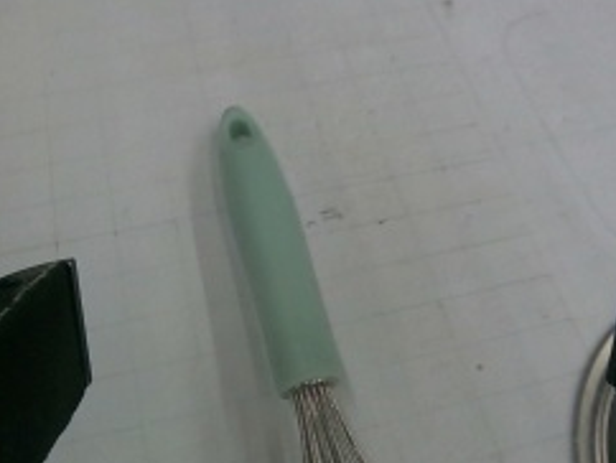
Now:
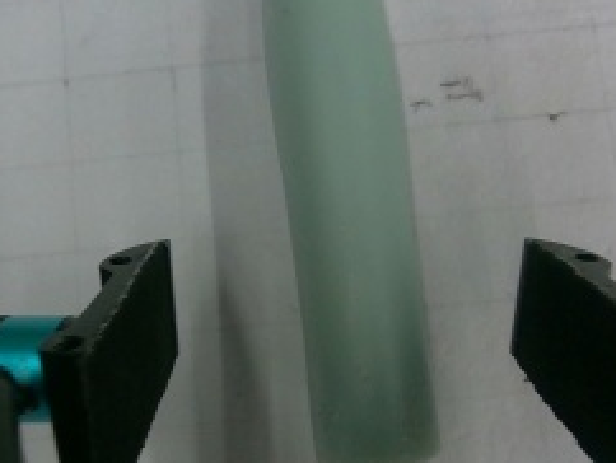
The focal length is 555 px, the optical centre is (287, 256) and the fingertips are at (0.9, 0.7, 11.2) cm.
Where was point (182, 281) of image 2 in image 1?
[189, 329]
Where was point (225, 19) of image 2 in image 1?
[201, 193]
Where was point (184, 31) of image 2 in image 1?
[180, 201]
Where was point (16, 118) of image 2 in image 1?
[87, 254]
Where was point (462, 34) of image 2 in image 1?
[327, 187]
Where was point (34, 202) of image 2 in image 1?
[101, 297]
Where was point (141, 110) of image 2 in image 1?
[159, 242]
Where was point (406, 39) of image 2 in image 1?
[299, 193]
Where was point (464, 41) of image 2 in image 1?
[329, 191]
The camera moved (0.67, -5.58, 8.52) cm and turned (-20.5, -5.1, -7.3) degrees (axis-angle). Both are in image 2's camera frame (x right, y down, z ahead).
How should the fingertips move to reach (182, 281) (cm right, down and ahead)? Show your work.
Match in image 1: (189, 329)
Lens distortion: small
Corrected for the turn = (189, 329) rotated by (20.5, 5.1, 7.3) degrees = (242, 118)
Shift in y = 118 - 281 = -163 px
Pixels from centre = 118 - 256 = -138 px
Depth = (focal length × move down - pixels from centre × move ahead) / shift = (555 × (-5.58) - (-138) × 8.52) / (-163) = (-3096.9 - (-1175.76)) / (-163) = -1921.14 / (-163) = 11.8 cm
Right of the camera = (x - centre x) × depth / focal length = (182 - 287) × 11.8 / 555 = -2.2 cm
Down from the camera = (y - centre y) × depth / focal length = (281 - 256) × 11.8 / 555 = 0.5 cm
Offset = (right, down, depth) - fingertips = (-2.2, 0.5, 11.8) - (0.9, 0.7, 11.2) = (-3.1, -0.2, 0.6) cm
Would the fingertips close on that exact spot? maybe
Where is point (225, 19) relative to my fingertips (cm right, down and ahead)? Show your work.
Match in image 1: (201, 193)
Lens distortion: small
Corrected for the turn = (201, 193) rotated by (20.5, 5.1, 7.3) degrees = (268, -33)
Shift in y = -33 - 19 = -52 px
Pixels from centre = -33 - 256 = -289 px
Depth = (focal length × move down - pixels from centre × move ahead) / shift = (555 × (-5.58) - (-289) × 8.52) / (-52) = (-3096.9 - (-2462.28)) / (-52) = -634.62 / (-52) = 12.2 cm
Right of the camera = (x - centre x) × depth / focal length = (225 - 287) × 12.2 / 555 = -1.4 cm
Down from the camera = (y - centre y) × depth / focal length = (19 - 256) × 12.2 / 555 = -5.2 cm
Offset = (right, down, depth) - fingertips = (-1.4, -5.2, 12.2) - (0.9, 0.7, 11.2) = (-2.3, -5.9, 1.0) cm
Would the fingertips close on that exact spot? no
